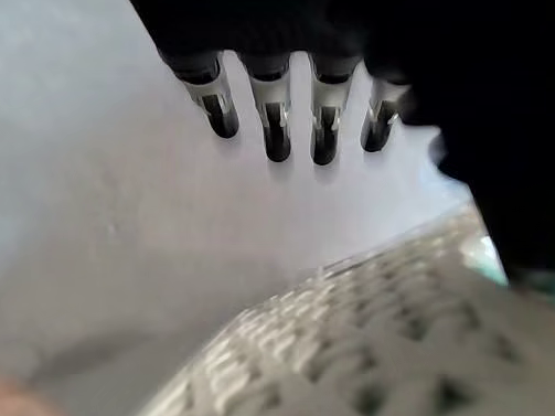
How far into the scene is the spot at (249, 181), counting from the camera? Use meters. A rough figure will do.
Somewhere near 0.43 m.
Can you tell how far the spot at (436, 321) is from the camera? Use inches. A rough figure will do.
5 in, roughly.
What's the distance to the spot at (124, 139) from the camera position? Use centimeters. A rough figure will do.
It's roughly 44 cm from the lens.
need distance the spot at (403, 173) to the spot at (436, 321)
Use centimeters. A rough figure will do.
Roughly 32 cm.
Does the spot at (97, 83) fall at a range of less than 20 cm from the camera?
No
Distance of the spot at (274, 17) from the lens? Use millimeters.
Estimated at 74 mm.
